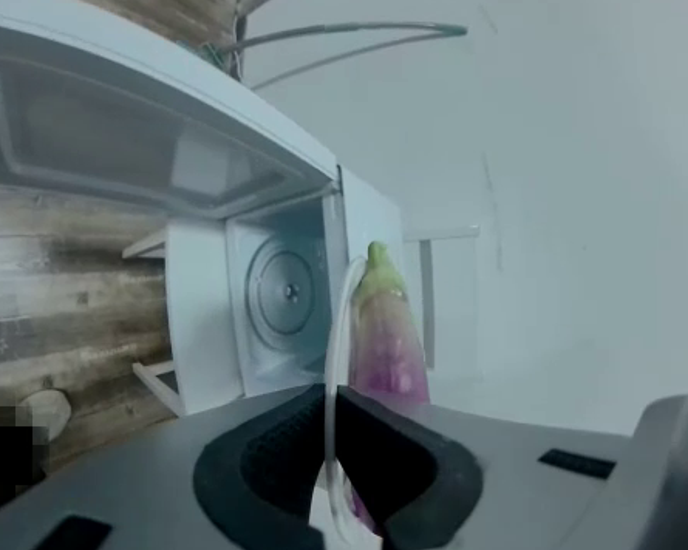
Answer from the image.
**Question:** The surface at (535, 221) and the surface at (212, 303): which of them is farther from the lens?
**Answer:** The surface at (535, 221)

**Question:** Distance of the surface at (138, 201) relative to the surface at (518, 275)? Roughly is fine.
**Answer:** 0.70 meters

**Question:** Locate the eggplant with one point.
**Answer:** (385, 336)

